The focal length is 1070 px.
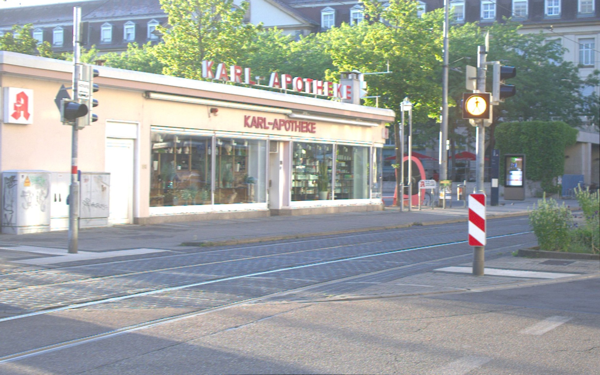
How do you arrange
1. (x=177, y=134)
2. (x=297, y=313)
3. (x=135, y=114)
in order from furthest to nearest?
(x=177, y=134) → (x=135, y=114) → (x=297, y=313)

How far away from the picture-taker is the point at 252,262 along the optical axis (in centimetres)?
1685

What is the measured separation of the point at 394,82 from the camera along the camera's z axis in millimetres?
48108

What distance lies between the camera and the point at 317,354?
27.6ft

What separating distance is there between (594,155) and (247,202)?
50.1 meters

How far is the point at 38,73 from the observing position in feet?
81.4

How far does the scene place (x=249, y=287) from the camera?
13.1 metres

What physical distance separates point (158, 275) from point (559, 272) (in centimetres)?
572

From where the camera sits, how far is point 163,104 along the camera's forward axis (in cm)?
2914

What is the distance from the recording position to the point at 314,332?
9468 mm

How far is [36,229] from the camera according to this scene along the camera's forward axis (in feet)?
78.4

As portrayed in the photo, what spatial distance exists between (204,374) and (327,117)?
30737mm

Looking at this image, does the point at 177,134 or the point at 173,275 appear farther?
the point at 177,134

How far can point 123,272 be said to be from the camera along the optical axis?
15041mm

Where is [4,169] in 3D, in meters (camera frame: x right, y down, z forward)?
(-6.53, -0.30, 23.82)

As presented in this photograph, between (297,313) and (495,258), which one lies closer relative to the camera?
(297,313)

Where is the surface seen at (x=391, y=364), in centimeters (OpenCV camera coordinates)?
(71, 136, 812)

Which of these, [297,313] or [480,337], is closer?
[480,337]

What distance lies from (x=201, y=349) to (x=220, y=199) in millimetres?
23495

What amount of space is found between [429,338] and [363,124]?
31.4 meters

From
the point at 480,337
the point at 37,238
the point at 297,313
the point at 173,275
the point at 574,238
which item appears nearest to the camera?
the point at 480,337

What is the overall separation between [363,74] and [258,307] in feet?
104

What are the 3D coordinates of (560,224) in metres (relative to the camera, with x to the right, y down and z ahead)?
(4.68, 0.72, 19.10)
